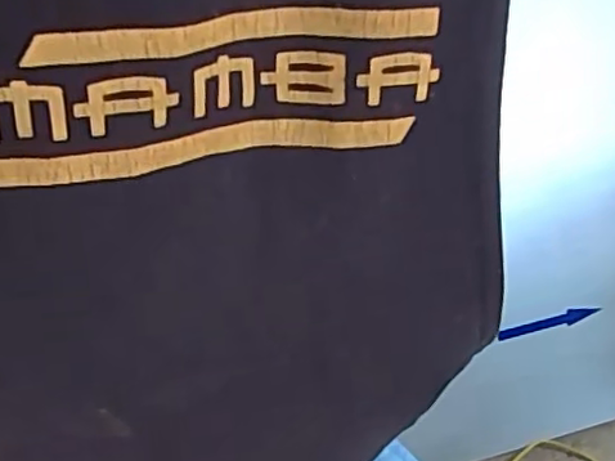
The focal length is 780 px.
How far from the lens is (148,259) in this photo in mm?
209

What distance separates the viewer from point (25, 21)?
0.535 feet

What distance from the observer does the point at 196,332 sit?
22.8cm

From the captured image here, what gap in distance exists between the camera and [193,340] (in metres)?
0.229

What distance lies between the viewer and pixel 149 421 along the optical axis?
0.799ft

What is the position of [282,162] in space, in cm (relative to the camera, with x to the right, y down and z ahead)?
(-0.6, -1.7, 20.7)

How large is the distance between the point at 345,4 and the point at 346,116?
27mm

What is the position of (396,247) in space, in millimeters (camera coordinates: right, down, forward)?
(27, 6, 230)

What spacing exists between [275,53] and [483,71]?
0.180 feet

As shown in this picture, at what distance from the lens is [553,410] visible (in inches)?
60.23

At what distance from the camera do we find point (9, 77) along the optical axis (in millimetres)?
168

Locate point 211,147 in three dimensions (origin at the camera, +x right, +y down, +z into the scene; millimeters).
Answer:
(-23, -20, 200)

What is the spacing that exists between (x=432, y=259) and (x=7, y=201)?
0.119m

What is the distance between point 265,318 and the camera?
0.233 meters

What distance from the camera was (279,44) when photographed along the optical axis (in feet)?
0.644
